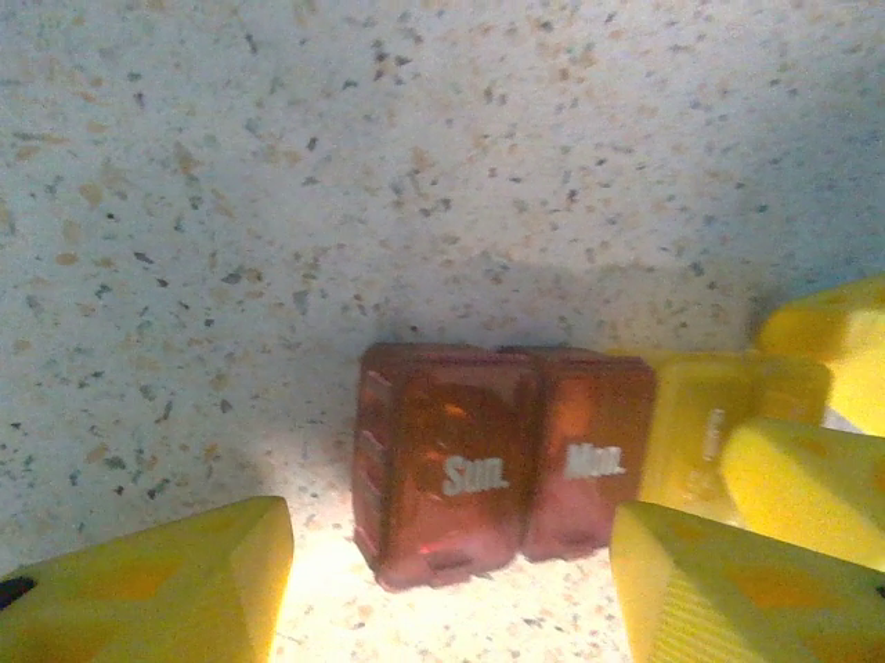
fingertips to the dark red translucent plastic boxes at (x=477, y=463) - 1.3 centimeters.
